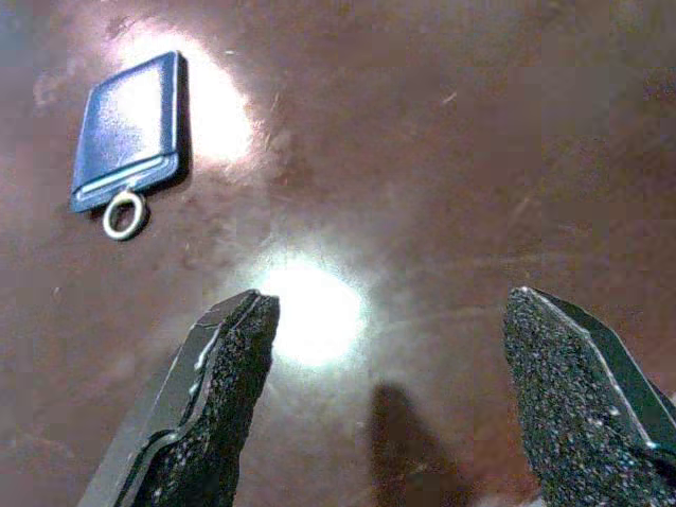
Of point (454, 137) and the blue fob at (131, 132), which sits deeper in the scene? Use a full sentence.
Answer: Seen from the camera, of point (454, 137) and the blue fob at (131, 132) the further one is the blue fob at (131, 132).
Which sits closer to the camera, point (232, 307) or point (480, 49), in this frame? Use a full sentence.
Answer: In the depth comparison of point (232, 307) and point (480, 49), the closer one is point (232, 307).
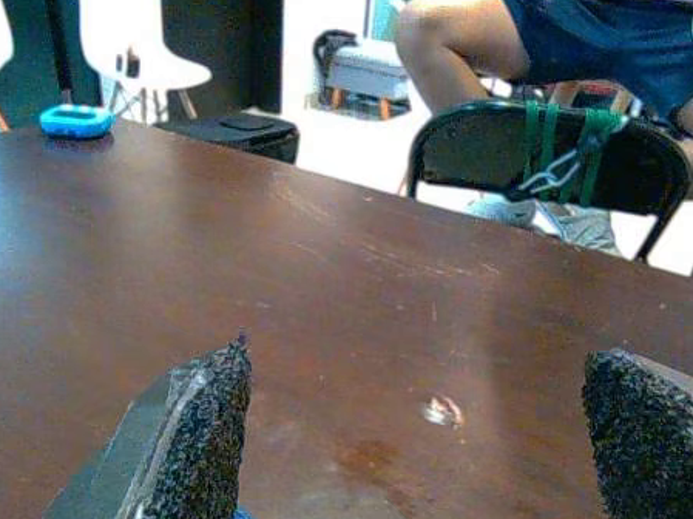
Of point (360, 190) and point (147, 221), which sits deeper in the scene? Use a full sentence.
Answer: Seen from the camera, of point (360, 190) and point (147, 221) the further one is point (360, 190).
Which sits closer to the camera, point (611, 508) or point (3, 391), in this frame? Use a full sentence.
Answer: In the depth comparison of point (611, 508) and point (3, 391), the closer one is point (611, 508).
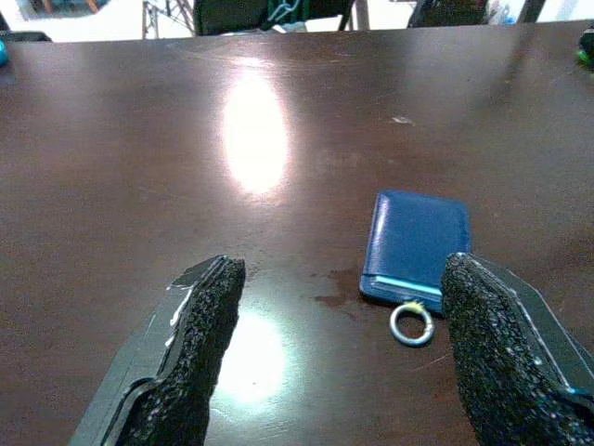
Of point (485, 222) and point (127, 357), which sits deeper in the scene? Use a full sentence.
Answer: Seen from the camera, of point (485, 222) and point (127, 357) the further one is point (485, 222).
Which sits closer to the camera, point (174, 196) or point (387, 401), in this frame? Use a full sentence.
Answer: In the depth comparison of point (174, 196) and point (387, 401), the closer one is point (387, 401).
